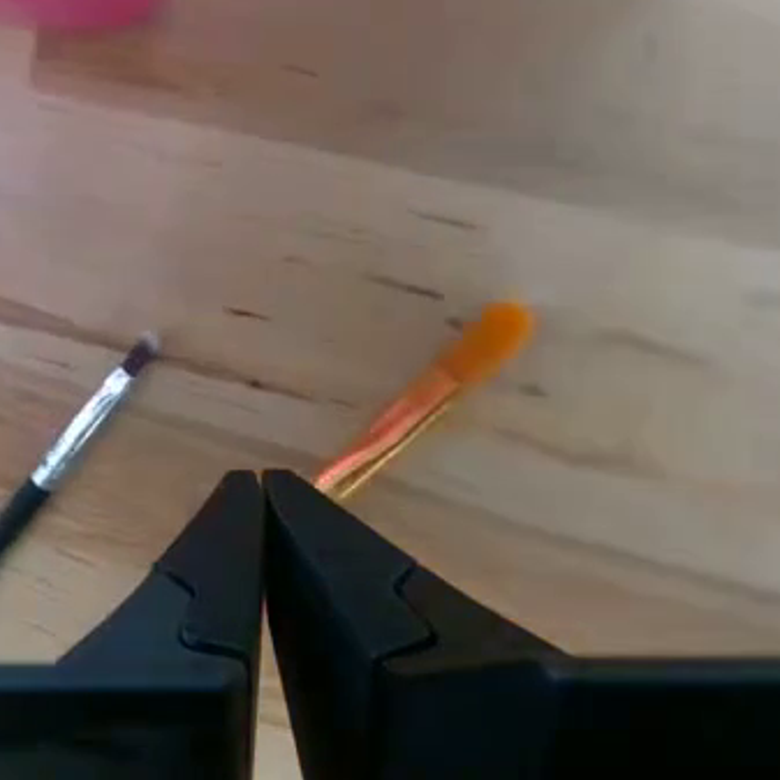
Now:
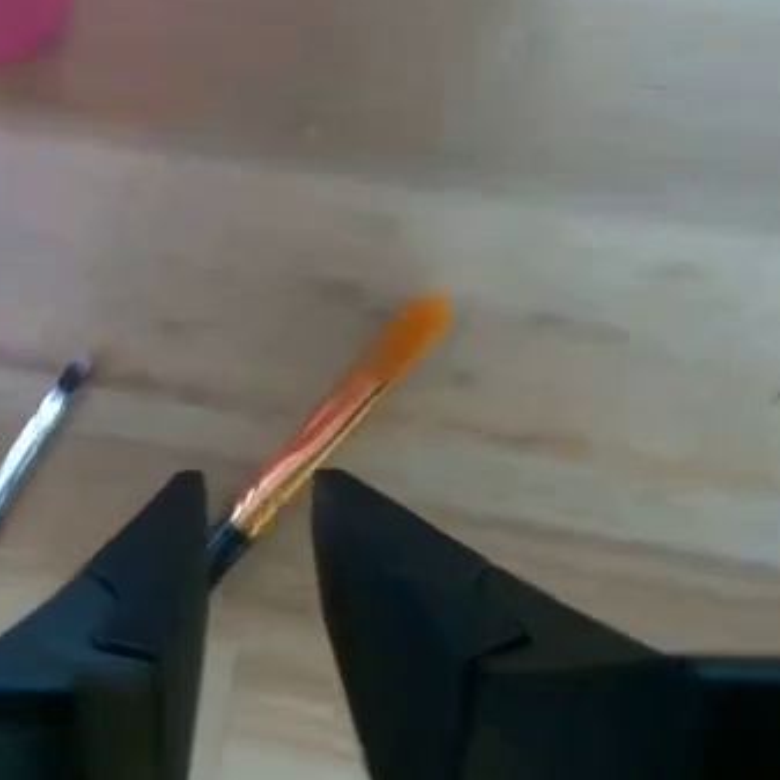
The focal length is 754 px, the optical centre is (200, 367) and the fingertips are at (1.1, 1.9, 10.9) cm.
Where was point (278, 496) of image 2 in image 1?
[336, 494]
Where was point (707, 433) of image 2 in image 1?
out of view
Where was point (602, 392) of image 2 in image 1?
[677, 416]
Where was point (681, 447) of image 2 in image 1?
[751, 479]
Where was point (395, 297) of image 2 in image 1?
[476, 302]
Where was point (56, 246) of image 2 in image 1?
[136, 223]
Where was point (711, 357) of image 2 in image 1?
out of view
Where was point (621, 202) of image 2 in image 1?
[727, 224]
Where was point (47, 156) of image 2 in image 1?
[134, 133]
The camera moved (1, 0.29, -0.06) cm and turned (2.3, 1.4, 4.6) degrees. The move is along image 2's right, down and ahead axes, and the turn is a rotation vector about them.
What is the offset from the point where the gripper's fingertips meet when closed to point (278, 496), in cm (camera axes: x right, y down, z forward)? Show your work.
In image 1: (336, 494)
Lens distortion: small
Corrected for the turn = (336, 494) rotated by (-2.3, -1.4, -4.6) degrees = (329, 514)
Disparity in x = 329 − 278 = 51 px
Pixels from centre = 329 − 200 = 129 px
Depth = (focal length × move right − pixels from centre × move ahead) / disparity = (754 × 1 − 129 × (-0.06)) / 51 = (754 − (-7.74)) / 51 = 761.74 / 51 = 14.9 cm
Right of the camera = (x − centre x) × depth / focal length = (278 − 200) × 14.9 / 754 = 1.5 cm
Down from the camera = (y − centre y) × depth / focal length = (496 − 367) × 14.9 / 754 = 2.5 cm
From the fingertips = (right, down, depth) − fingertips = (1.5, 2.5, 14.9) − (1.1, 1.9, 10.9) = (0.4, 0.6, 4.0) cm
Between the fingers? no
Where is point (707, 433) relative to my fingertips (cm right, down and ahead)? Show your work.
In image 1: out of view, so can't triangulate
Estimated depth ≈ 13.6 cm
Right of the camera = (x − centre x) × depth / focal length = (707 − 200) × 13.6 / 754 = 9.1 cm
Down from the camera = (y − centre y) × depth / focal length = (433 − 367) × 13.6 / 754 = 1.2 cm
From the fingertips = (right, down, depth) − fingertips = (9.1, 1.2, 13.6) − (1.1, 1.9, 10.9) = (8.0, -0.7, 2.7) cm
Between the fingers? no
